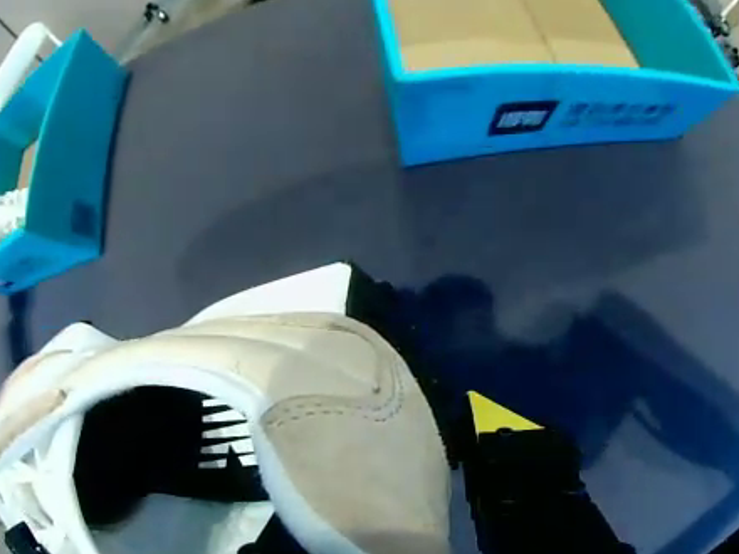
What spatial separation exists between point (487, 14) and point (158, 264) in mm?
507

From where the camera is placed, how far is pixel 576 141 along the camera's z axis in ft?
1.018

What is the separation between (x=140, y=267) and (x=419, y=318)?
33.1 centimetres

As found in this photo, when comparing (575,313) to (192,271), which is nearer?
(575,313)

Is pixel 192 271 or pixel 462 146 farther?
pixel 192 271

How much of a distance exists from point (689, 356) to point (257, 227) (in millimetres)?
504

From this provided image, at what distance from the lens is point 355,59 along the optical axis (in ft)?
1.185

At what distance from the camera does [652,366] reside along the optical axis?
28.2 centimetres

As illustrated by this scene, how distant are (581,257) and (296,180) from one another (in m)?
0.301

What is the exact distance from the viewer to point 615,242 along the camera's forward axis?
0.995 feet

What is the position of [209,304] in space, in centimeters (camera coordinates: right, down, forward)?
(-17.0, 2.9, 34.6)

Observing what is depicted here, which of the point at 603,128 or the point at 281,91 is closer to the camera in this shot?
the point at 603,128

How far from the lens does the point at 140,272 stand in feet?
1.187

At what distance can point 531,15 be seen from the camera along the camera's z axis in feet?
1.122

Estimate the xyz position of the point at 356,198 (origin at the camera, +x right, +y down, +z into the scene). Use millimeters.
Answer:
(-13, -76, 340)

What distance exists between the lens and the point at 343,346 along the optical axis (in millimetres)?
91

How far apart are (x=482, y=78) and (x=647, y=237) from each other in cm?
26.7

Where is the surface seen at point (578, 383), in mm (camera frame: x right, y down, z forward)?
(201, 109, 293)

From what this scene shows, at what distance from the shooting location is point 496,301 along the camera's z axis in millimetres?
313

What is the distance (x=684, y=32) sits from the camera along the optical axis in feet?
0.694

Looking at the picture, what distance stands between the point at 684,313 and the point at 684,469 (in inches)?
8.18
